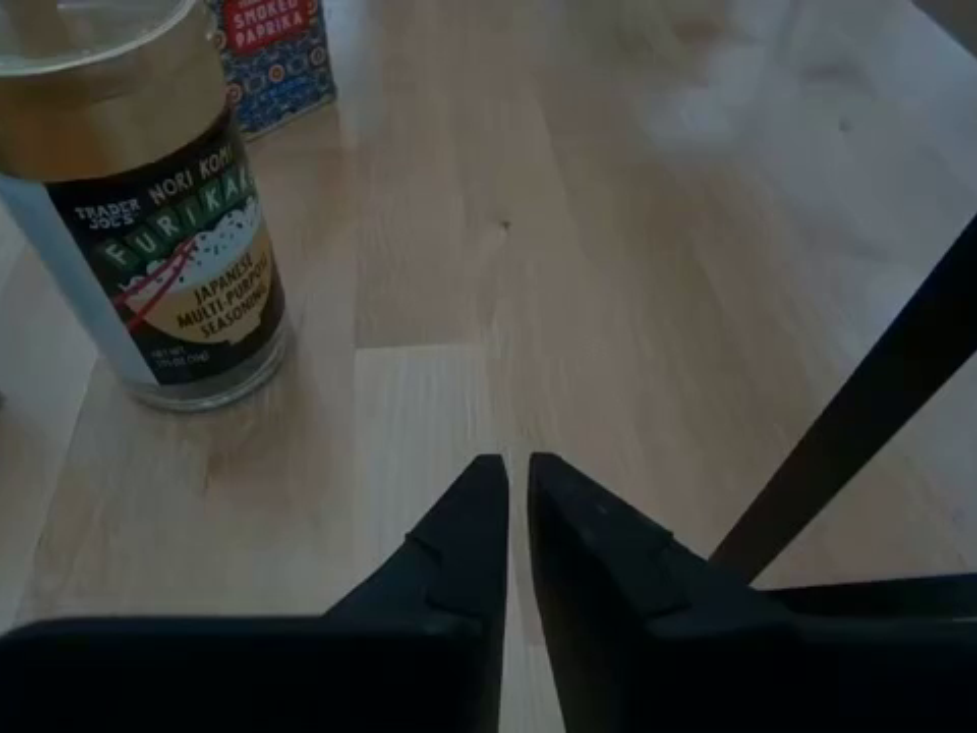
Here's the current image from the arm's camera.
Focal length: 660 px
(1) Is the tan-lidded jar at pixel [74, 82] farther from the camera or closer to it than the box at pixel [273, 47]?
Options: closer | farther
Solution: closer
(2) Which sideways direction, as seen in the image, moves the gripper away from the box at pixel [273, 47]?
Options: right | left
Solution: right
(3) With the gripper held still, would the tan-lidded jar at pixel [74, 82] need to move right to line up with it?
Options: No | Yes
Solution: Yes
